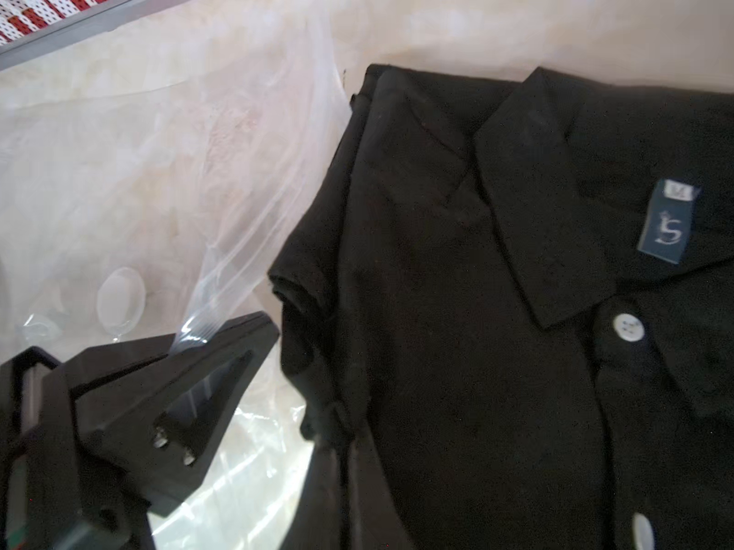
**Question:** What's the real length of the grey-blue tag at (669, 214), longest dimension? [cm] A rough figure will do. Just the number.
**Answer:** 3

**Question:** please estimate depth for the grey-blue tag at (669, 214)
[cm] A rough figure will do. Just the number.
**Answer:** 13

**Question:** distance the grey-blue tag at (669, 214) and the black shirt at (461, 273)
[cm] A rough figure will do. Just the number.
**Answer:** 9

